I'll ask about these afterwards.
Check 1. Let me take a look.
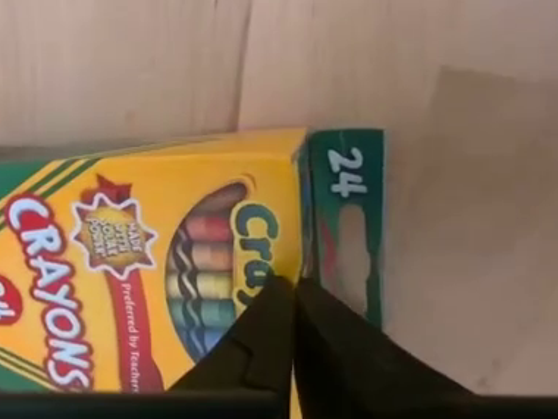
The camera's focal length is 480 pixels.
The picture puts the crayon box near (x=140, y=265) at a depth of 109mm.
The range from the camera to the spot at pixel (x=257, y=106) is 121mm.
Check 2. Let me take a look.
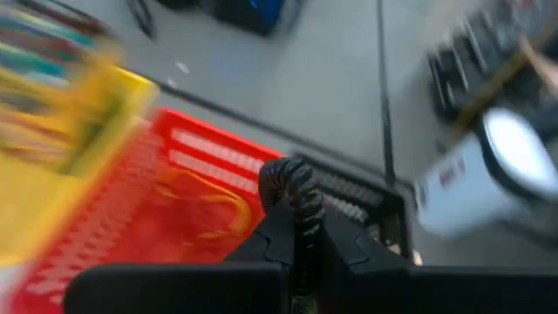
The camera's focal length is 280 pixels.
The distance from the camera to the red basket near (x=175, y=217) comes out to 228mm.
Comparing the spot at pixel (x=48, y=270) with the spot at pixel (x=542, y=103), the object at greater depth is the spot at pixel (x=542, y=103).
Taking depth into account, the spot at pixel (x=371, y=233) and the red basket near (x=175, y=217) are 177mm apart.
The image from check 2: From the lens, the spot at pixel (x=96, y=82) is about 174mm away.
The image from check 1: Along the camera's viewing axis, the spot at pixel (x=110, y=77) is 124mm out.
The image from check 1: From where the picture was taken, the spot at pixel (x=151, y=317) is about 112mm away.
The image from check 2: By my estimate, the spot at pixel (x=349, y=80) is 2262mm from the camera.
